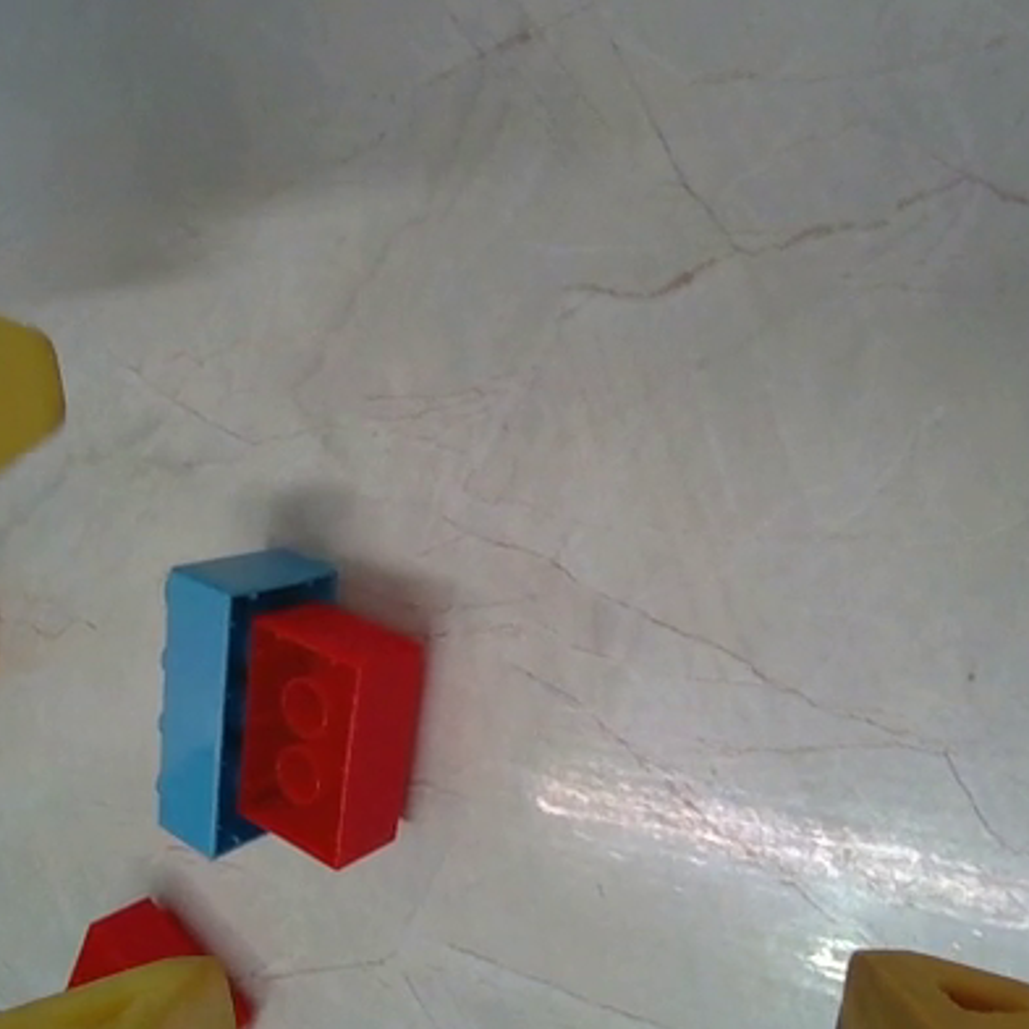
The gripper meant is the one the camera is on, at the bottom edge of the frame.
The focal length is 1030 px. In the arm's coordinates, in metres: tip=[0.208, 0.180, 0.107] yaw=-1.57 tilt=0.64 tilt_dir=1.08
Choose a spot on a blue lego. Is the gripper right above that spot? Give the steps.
Blue lego: at (218, 595)
Going straight down, the gripper lands at: (849, 746)
Offset right in the picture: about -0.118 m
Offset up in the picture: about 0.021 m
Picture right, in the arm's axes = (cos(yaw), sin(yaw)) = (cos(-1.57), sin(-1.57)) = (0.001, -1.000)
Picture up, in the arm's axes = (-sin(yaw), cos(yaw)) = (1.000, 0.001)
Move = offset right * picture right + offset up * picture up = -0.118 * (0.001, -1.000) + 0.021 * (1.000, 0.001) = (0.021, 0.118) m
Target = tip + move = (0.208, 0.180) + (0.021, 0.118) = (0.229, 0.298) m
Distance to move = sqrt(0.021^2 + 0.118^2) = 0.120 m
Lined up (within 0.02 m)? 0.120 >= 0.02, so no
